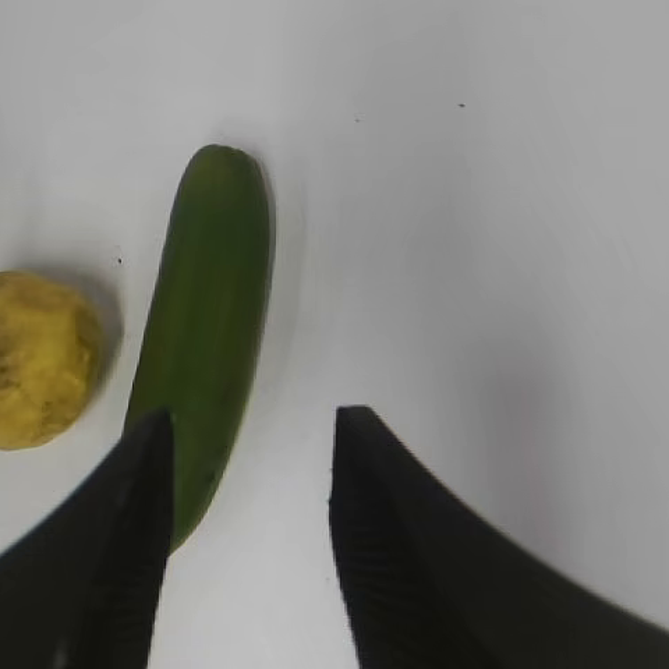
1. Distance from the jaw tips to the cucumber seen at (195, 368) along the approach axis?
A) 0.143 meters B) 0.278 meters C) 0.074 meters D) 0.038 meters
A
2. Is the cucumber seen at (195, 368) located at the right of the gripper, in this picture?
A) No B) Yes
A
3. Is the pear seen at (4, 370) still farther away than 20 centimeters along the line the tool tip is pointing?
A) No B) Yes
A
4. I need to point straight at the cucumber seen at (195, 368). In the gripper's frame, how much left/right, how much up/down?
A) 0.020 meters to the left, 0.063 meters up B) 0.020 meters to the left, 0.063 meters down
B
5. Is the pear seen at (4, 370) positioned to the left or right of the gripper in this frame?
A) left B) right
A
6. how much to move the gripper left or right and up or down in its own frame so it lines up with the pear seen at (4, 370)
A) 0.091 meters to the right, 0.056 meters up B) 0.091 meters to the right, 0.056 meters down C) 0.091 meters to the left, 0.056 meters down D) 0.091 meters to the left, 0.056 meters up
C
